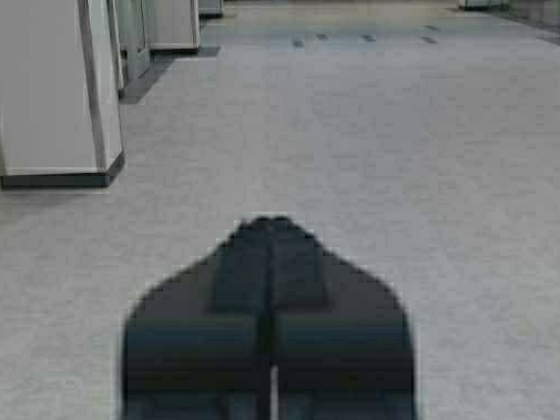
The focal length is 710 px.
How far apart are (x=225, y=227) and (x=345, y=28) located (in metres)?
7.41

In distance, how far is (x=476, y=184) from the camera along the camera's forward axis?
354.5 cm

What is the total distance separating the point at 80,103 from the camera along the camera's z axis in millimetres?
3545

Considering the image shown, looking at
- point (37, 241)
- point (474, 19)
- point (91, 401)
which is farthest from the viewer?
point (474, 19)

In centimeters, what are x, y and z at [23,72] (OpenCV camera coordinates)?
(-124.0, -66.8, 350.2)

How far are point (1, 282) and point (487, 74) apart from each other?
191.39 inches

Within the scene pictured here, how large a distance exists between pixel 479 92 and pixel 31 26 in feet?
11.51

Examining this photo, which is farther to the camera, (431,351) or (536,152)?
(536,152)

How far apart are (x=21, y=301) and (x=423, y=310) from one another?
1.38m

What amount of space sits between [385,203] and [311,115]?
5.950 feet

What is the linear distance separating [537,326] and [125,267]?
149.8 centimetres

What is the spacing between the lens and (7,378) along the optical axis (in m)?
2.09

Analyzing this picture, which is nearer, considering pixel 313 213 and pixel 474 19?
pixel 313 213

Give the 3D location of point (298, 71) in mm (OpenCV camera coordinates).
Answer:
(173, -1281, 6615)

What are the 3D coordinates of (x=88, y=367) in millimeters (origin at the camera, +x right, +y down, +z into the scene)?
(-561, 462, 2130)

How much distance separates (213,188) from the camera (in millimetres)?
3591

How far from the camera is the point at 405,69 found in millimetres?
6652

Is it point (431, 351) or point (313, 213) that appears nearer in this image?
point (431, 351)

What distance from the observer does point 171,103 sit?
5463 mm

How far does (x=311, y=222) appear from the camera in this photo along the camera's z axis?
2.99m

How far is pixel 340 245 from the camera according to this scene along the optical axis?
2.85 metres

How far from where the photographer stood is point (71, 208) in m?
3.40

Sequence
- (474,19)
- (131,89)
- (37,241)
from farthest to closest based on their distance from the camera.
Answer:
(474,19) > (131,89) > (37,241)
